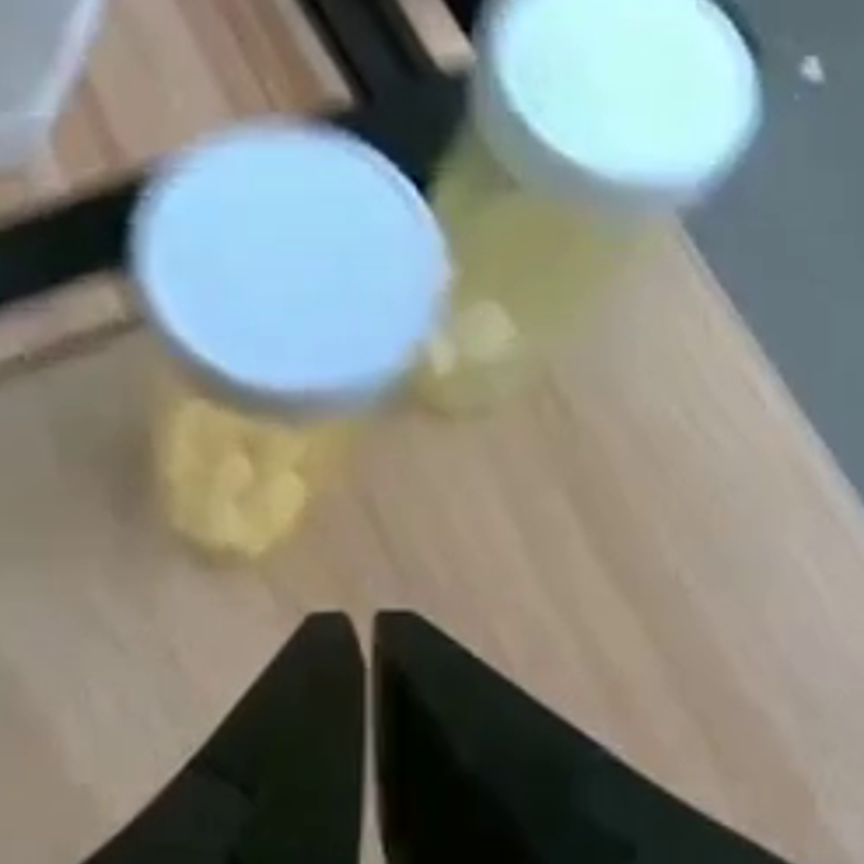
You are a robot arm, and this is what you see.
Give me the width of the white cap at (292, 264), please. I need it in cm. 3cm
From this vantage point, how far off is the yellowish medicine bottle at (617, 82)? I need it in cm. 11cm
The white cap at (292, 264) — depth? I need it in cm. 10cm
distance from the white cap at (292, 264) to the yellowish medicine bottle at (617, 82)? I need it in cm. 4cm
